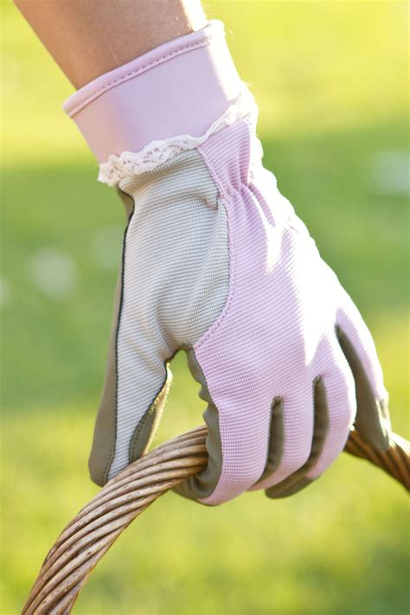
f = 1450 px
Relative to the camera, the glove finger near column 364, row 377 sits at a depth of 65.3 cm.
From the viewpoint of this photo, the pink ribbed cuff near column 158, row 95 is 60.4 cm away.
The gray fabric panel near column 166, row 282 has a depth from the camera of 61.0 cm.
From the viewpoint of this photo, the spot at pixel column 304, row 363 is 61.4 cm away.
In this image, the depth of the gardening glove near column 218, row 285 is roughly 60.3 cm.
